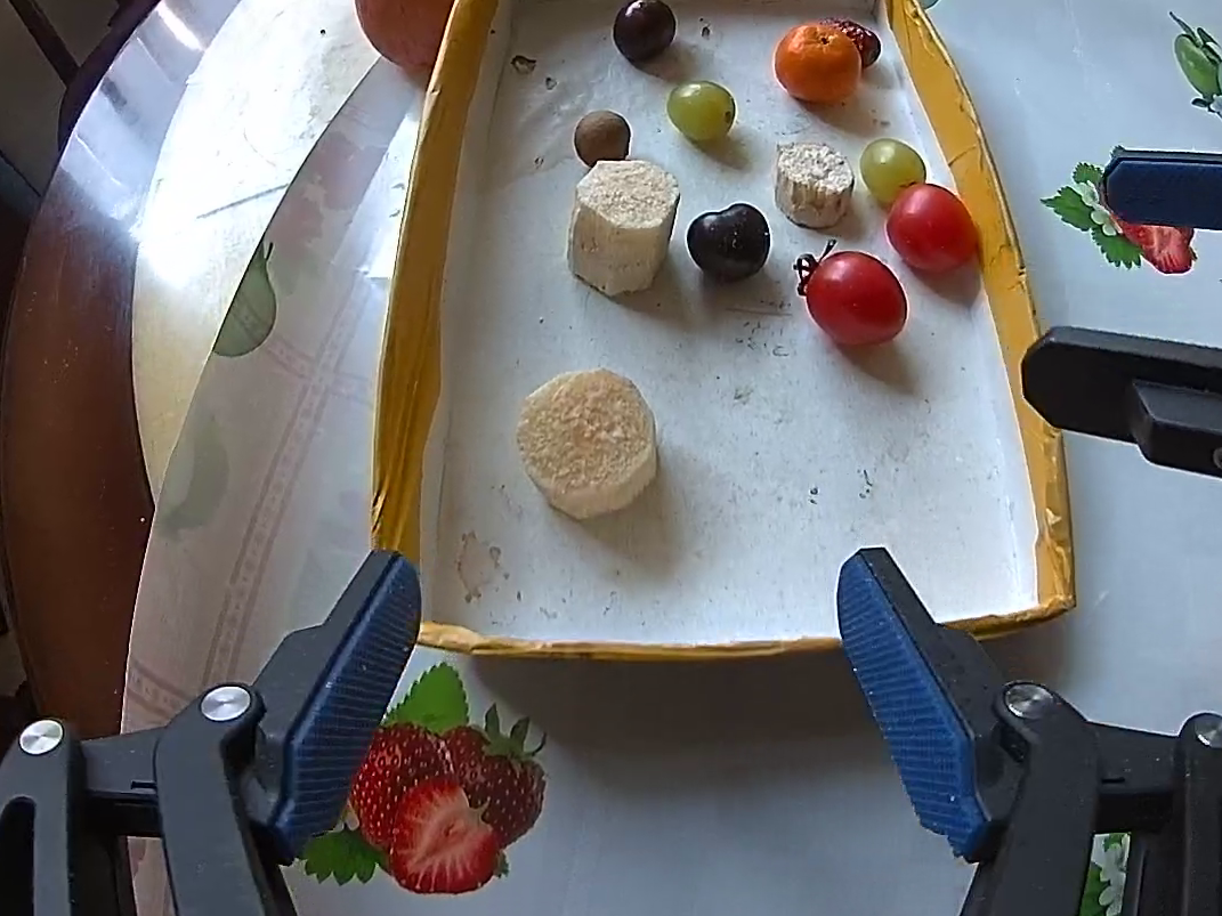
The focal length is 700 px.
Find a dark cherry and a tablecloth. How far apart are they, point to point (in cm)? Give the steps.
Dark cherry: pixel (726, 242), depth ≈ 22.3 cm
Tablecloth: pixel (720, 823), depth ≈ 17.2 cm
Offset across the image ≈ 17.2 cm
Depth offset = 22.3 − 17.2 = 5.1 cm
Straight-line distance = √(offset across the image² + depth offset²) = √(17.2² + 5.1²) = 17.9 cm
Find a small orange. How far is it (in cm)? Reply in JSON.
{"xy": [816, 59], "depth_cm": 25.4}
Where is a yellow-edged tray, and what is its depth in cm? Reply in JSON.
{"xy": [433, 264], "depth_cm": 21.2}
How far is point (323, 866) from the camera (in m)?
0.166
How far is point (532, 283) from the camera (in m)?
0.241
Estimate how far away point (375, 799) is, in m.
0.176
